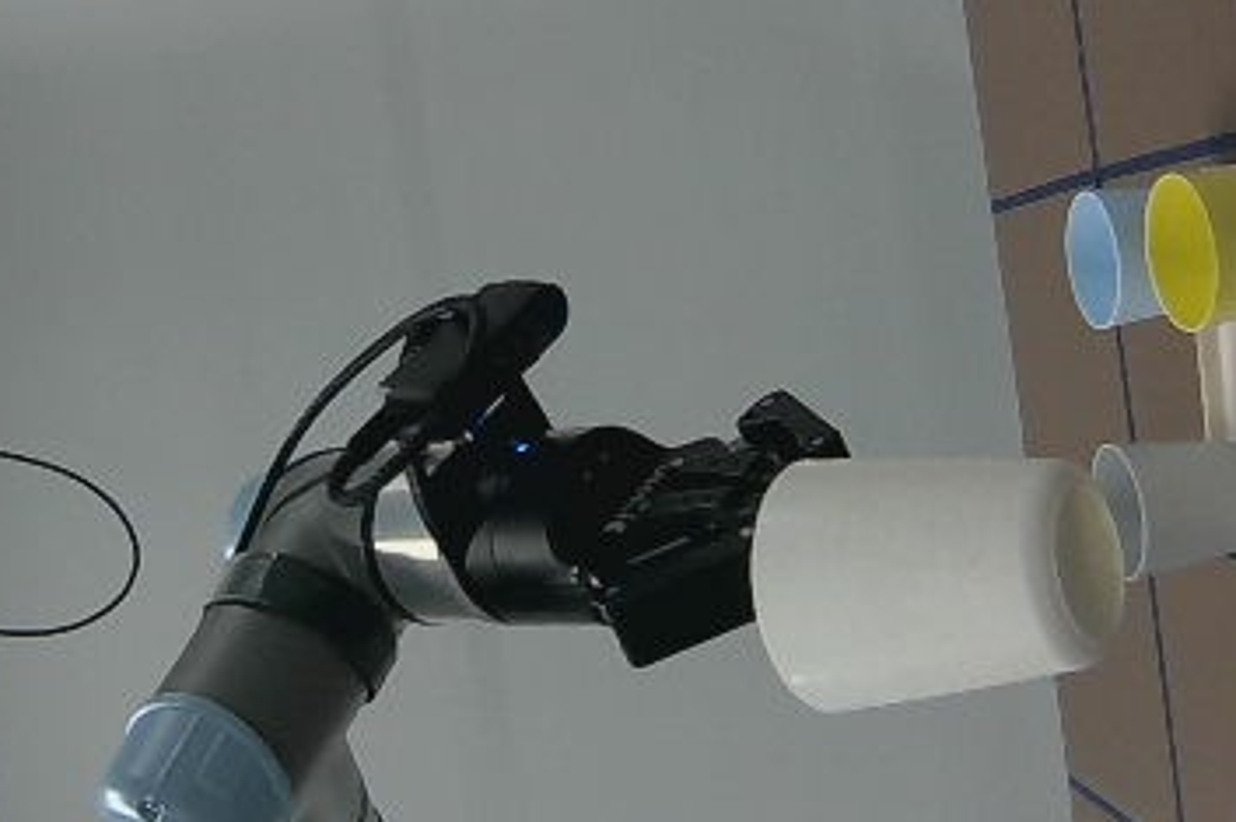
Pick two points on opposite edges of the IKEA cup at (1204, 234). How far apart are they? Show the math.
Physical span ≈ 7.7 cm
Edges: (1204, 169), (1204, 327)
Apparent span = 327 - 169 = 158 px
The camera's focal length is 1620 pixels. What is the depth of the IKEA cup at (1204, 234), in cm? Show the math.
Depth = focal length × physical span / apparent span = 1620 × 7.7 / 158 = 78.9 cm
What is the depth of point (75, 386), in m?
2.309
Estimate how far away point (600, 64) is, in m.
2.233
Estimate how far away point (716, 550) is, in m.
0.549
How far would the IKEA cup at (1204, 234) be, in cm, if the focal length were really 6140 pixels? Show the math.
Depth = focal length × physical span / apparent span = 6140 × 7.7 / 158 = 299.2 cm
